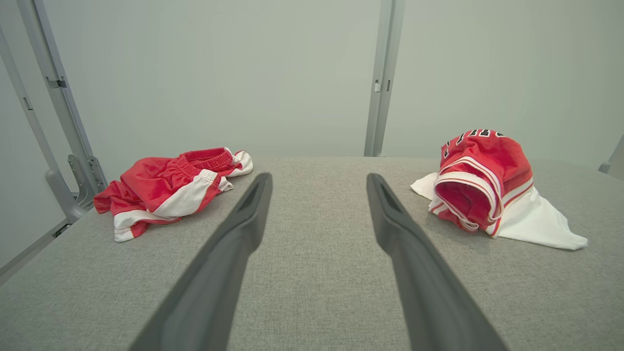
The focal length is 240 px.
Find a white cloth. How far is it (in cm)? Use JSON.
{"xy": [534, 223], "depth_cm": 31.3}
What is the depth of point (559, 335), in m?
0.202
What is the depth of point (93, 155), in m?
0.837
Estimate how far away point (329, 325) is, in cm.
21.2
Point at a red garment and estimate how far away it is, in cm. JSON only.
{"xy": [486, 174], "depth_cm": 28.4}
